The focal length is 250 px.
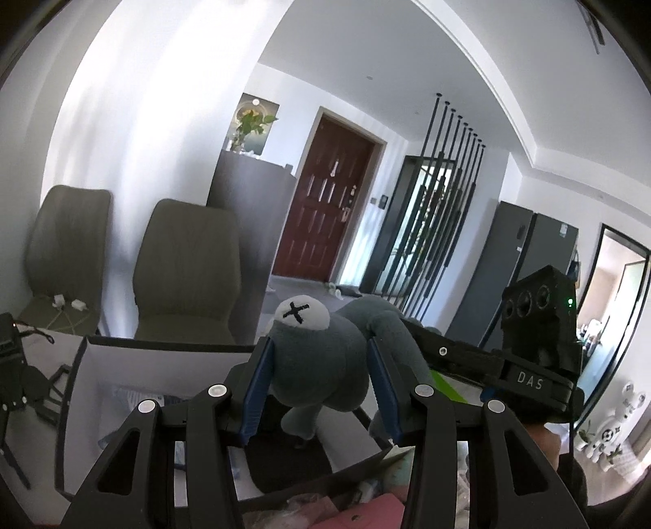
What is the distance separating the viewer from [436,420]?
0.193 ft

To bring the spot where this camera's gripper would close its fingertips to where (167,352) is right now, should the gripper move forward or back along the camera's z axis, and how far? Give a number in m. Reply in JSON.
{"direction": "forward", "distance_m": 0.115}

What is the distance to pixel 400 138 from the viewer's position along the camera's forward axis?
2.87 meters

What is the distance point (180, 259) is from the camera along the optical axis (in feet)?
2.79

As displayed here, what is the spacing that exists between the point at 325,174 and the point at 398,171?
1044 millimetres

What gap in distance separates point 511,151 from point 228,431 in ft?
9.54

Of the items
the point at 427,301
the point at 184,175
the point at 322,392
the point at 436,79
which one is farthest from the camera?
the point at 427,301

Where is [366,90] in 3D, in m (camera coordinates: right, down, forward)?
(0.424, -1.838, 1.950)

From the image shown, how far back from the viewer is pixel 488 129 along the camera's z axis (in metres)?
1.66

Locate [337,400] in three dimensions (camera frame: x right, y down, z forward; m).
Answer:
(0.007, 0.060, 0.110)

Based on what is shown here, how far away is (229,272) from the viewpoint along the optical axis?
3.211 feet

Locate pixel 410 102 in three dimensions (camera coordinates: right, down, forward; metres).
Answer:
(0.839, -1.678, 1.880)

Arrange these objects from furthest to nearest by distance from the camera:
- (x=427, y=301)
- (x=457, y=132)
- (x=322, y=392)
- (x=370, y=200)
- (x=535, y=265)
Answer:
(x=370, y=200), (x=427, y=301), (x=457, y=132), (x=535, y=265), (x=322, y=392)

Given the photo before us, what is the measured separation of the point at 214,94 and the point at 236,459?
116.4 centimetres

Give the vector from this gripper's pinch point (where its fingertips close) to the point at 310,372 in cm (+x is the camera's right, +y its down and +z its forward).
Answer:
(-0.6, 0.7, -2.9)

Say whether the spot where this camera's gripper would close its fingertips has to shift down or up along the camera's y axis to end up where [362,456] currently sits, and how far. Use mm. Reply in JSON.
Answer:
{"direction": "down", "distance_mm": 173}

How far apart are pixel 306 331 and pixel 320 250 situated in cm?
308.8

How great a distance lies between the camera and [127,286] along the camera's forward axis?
2.760ft

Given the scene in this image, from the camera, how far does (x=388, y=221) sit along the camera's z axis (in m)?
3.10

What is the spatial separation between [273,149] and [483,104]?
6.681ft

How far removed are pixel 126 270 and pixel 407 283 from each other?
2.50 m

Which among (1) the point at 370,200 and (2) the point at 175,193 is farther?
(1) the point at 370,200

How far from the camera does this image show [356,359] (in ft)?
0.37

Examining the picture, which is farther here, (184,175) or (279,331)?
(184,175)

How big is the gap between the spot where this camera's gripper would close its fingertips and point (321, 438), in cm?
24.2

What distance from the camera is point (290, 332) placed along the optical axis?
10.6 cm

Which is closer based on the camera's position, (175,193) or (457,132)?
(175,193)
